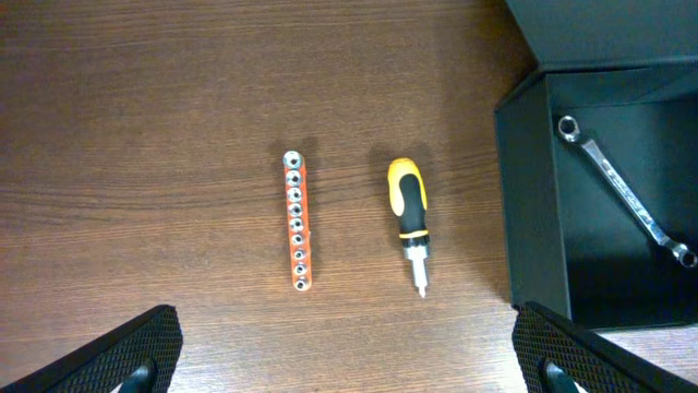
(1) Trimming a strip off just one side edge, which side, right or left, would you crop to cut out the wrench at (573, 137) but keep the screwdriver at (406, 185)?
Solution: Right
(2) Should the gripper head right in the camera's view if it wants to get sideways closer to the screwdriver at (406, 185)?
Solution: Yes
(3) Turning the photo 90 degrees so its right edge becomes the bottom, would the wrench at (573, 137) be below or above the gripper?
Solution: Below
